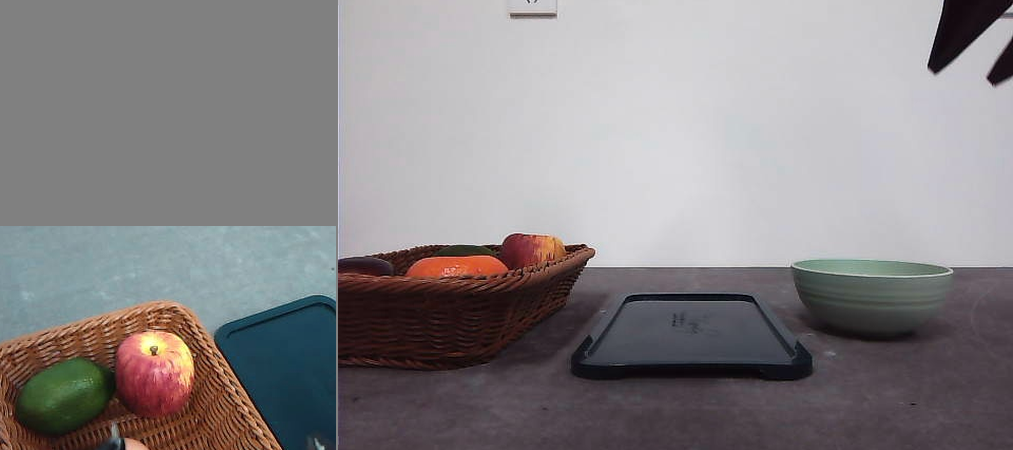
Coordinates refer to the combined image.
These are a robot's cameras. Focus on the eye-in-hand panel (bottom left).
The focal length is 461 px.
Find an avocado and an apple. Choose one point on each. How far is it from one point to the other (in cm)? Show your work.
Avocado: pixel (65, 395), depth ≈ 38.4 cm
Apple: pixel (154, 374), depth ≈ 38.6 cm
Gap in the image plane ≈ 7.5 cm
Depth gap = 38.6 − 38.4 = 0.2 cm
Total distance = √(gap in the image plane² + depth gap²) = √(7.5² + 0.2²) = 7.5 cm
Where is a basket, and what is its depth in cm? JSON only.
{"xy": [187, 325], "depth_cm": 45.0}
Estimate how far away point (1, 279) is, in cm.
54.8
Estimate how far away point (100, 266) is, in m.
0.580
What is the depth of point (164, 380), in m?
0.388
